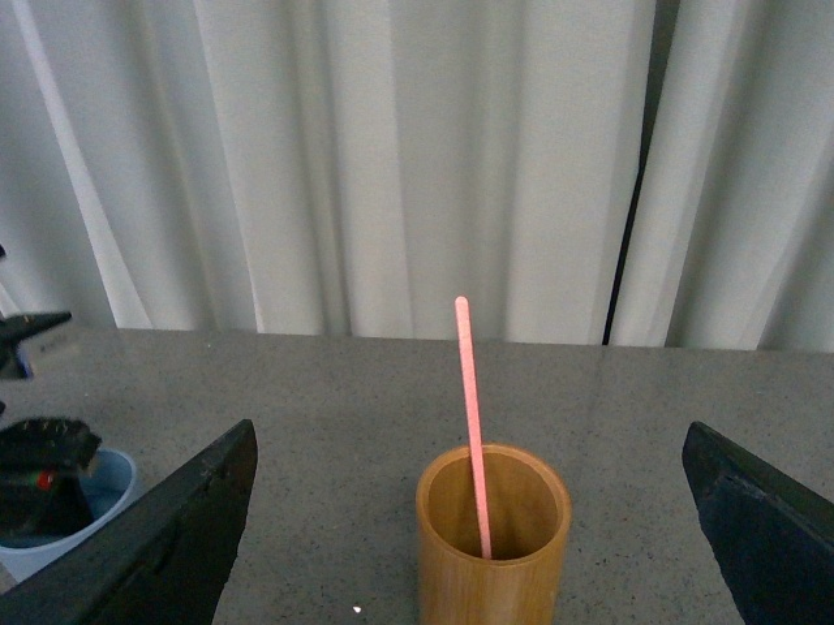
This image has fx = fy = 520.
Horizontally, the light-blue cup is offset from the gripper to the left.
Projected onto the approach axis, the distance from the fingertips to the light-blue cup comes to 16.2 cm.
